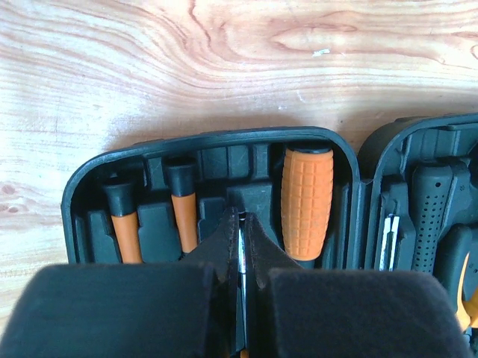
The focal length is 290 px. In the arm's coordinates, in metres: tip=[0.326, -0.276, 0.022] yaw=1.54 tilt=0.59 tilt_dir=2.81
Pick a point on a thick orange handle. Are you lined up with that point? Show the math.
Thick orange handle: at (307, 201)
Spot straight below the gripper: (234, 200)
Error right in the picture ≈ 0.031 m
Error up in the picture ≈ 0.011 m
Picture right, in the arm's axes = (cos(yaw), sin(yaw)) = (cos(1.54), sin(1.54)) = (0.031, 1.000)
Picture up, in the arm's axes = (-sin(yaw), cos(yaw)) = (-1.000, 0.031)
Move = error right * picture right + error up * picture up = 0.031 * (0.031, 1.000) + 0.011 * (-1.000, 0.031) = (-0.010, 0.031) m
Target = tip + move = (0.326, -0.276) + (-0.010, 0.031) = (0.316, -0.245) m
Distance to move = sqrt((-0.010)^2 + 0.031^2) = 0.033 m
Lined up (within 0.02 m)? 0.033 >= 0.02, so no
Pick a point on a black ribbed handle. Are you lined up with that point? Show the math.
Black ribbed handle: at (429, 216)
Spot straight below the gripper: (234, 200)
Error right in the picture ≈ 0.112 m
Error up in the picture ≈ -0.006 m
Picture right, in the arm's axes = (cos(yaw), sin(yaw)) = (cos(1.54), sin(1.54)) = (0.031, 1.000)
Picture up, in the arm's axes = (-sin(yaw), cos(yaw)) = (-1.000, 0.031)
Move = error right * picture right + error up * picture up = 0.112 * (0.031, 1.000) + (-0.006) * (-1.000, 0.031) = (0.009, 0.112) m
Target = tip + move = (0.326, -0.276) + (0.009, 0.112) = (0.335, -0.164) m
Distance to move = sqrt(0.009^2 + 0.112^2) = 0.112 m
Lined up (within 0.02 m)? 0.112 >= 0.02, so no
